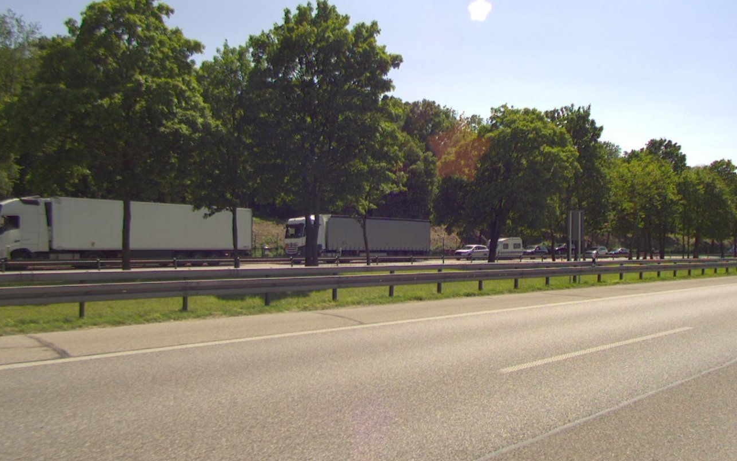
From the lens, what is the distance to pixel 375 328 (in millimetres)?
10197

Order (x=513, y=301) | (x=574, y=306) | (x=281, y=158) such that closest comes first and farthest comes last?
(x=574, y=306)
(x=513, y=301)
(x=281, y=158)

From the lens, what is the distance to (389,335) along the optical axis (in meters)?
9.24

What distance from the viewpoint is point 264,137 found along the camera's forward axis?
23.3m

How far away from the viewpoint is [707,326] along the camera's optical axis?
34.0 feet

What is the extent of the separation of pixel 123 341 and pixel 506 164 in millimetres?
29302

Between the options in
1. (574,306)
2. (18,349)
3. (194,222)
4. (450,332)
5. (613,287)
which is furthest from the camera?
(194,222)

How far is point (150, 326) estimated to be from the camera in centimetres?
999

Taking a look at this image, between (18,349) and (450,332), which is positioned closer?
(18,349)

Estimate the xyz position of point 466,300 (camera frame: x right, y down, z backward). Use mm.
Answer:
(2631, 1809, -15084)

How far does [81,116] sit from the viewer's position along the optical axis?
16777 mm

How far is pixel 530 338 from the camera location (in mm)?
8968

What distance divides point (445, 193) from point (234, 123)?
18807 mm

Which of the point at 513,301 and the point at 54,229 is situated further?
the point at 54,229

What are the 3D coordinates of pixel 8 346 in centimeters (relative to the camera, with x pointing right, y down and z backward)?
(-512, 159, -808)

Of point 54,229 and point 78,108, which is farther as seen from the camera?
point 54,229

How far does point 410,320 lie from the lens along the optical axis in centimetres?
1117

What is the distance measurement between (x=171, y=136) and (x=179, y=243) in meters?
17.3

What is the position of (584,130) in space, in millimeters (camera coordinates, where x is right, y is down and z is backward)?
(16658, -7358, -43742)

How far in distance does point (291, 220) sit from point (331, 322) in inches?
1434

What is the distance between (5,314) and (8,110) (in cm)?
803

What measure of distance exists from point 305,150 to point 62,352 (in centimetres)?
1882

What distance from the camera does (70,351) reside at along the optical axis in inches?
306
